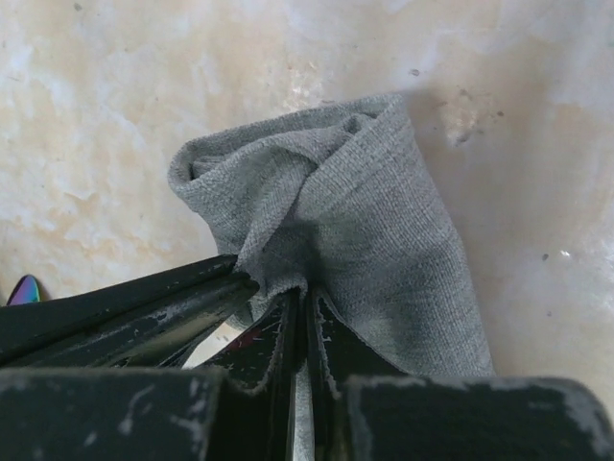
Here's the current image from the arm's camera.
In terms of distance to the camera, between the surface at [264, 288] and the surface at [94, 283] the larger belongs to the surface at [94, 283].
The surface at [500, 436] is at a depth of 3.0 cm.
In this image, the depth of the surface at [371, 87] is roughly 13.0 cm.
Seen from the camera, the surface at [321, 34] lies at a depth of 13.3 cm.
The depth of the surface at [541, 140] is 11.1 cm.
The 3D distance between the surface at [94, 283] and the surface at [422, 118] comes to 20.0 cm.
